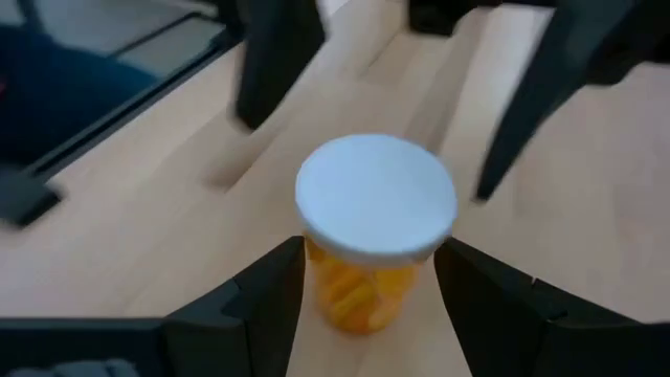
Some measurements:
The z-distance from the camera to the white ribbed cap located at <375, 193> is 0.095 meters.
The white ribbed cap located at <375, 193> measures 0.044 meters across.
